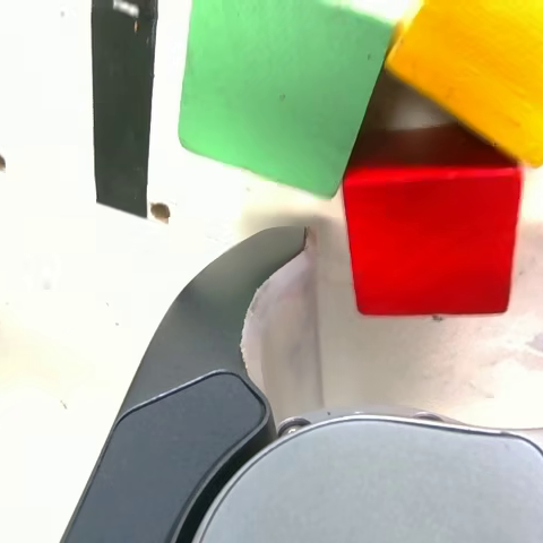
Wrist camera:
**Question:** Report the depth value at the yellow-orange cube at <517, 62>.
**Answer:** 0.082 metres or so.

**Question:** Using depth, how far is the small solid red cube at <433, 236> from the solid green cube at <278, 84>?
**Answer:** Close to 0.050 metres.

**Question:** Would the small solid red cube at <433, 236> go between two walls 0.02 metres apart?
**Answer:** no

